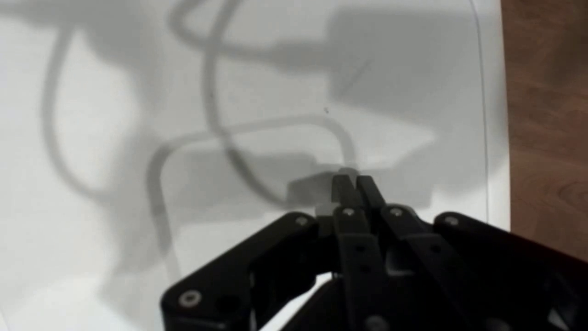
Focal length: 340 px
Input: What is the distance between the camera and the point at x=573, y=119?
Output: 925 mm
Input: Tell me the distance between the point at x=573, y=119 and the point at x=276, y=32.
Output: 1083 mm
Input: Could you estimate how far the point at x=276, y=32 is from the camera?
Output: 168 mm
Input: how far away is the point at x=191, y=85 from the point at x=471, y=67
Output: 154 mm
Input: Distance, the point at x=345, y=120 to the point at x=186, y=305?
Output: 131 mm
